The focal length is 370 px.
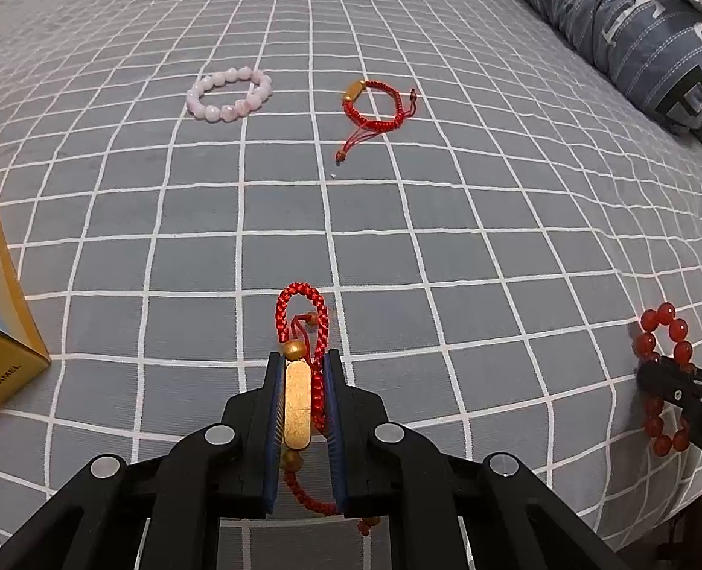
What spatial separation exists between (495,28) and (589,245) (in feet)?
1.514

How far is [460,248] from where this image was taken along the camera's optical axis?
0.215 meters

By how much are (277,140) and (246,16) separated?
0.920 feet

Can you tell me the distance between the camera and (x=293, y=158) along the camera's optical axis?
0.741ft

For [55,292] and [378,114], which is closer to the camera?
[55,292]

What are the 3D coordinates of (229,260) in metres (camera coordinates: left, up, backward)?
(0.063, 0.013, -0.186)

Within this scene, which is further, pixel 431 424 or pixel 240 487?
pixel 431 424

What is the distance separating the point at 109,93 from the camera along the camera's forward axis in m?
0.245

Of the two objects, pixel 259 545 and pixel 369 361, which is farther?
pixel 369 361

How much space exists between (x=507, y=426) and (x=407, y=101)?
25.4 centimetres

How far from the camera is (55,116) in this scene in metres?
0.221

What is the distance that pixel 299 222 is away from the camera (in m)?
0.204

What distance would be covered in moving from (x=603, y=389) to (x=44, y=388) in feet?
1.027

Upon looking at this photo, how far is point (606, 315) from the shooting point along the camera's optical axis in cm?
21.4

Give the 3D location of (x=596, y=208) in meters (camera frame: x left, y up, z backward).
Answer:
(-0.214, 0.063, -0.265)

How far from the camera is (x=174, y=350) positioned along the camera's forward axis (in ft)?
0.516

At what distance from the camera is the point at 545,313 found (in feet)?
0.671

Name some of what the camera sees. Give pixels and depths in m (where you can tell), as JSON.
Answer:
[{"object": "red bead bracelet", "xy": [664, 328]}, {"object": "gold bar", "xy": [297, 406], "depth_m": 0.101}, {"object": "pink bead bracelet", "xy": [230, 94]}, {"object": "folded blue quilt", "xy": [625, 8]}]
